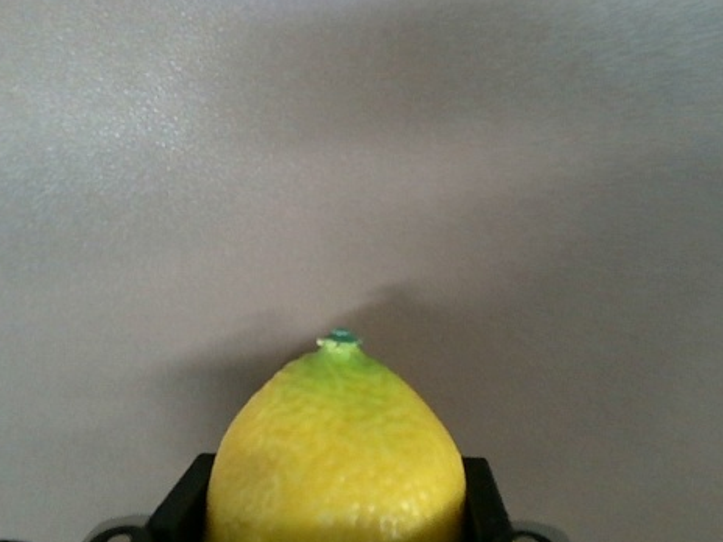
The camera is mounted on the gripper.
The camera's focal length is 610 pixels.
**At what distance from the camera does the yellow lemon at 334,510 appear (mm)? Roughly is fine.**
111

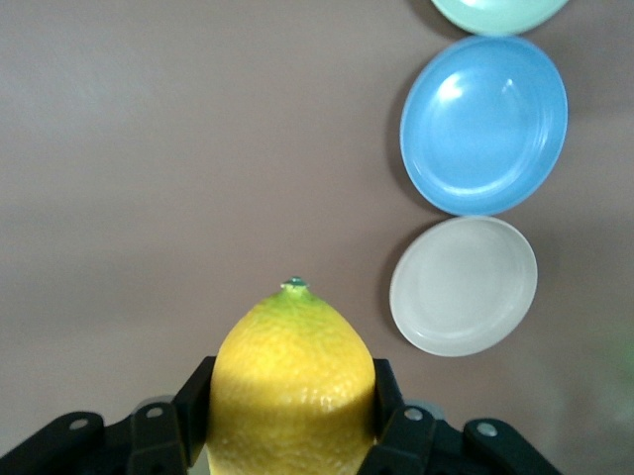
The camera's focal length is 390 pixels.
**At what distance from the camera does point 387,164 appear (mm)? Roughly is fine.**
453

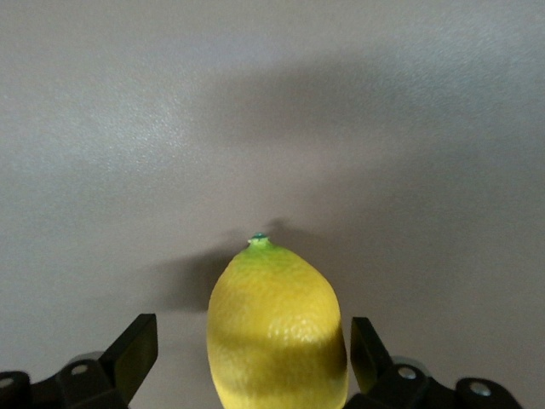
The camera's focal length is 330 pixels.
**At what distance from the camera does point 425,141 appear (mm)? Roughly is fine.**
157

